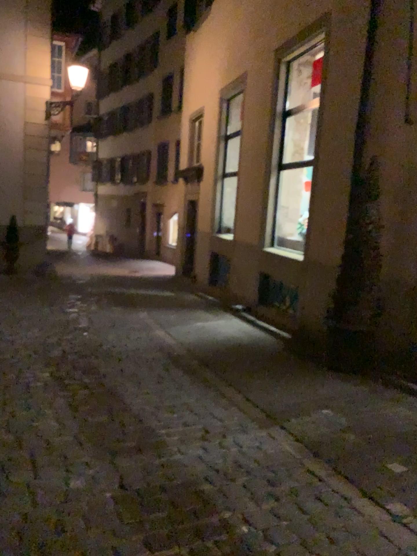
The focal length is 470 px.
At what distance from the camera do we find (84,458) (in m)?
2.71

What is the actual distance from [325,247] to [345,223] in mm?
350

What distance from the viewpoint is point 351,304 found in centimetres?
475

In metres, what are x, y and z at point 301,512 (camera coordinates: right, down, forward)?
(0.48, 1.23, 2.38)

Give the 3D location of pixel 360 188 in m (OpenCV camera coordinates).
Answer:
(1.54, -0.83, 4.68)

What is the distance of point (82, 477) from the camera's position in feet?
8.22

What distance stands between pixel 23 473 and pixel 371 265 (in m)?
3.65

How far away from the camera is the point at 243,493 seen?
251cm

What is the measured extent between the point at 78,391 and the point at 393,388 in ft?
9.12

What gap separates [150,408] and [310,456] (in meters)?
1.26

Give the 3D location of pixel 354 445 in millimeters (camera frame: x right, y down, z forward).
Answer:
(993, 1176, 3156)

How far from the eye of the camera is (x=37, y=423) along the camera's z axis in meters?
3.09

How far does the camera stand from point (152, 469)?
2.67 metres

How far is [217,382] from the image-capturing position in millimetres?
4363

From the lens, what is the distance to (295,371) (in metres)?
4.73

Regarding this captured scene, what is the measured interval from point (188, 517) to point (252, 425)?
1.25m

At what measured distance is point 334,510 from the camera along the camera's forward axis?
2420 millimetres
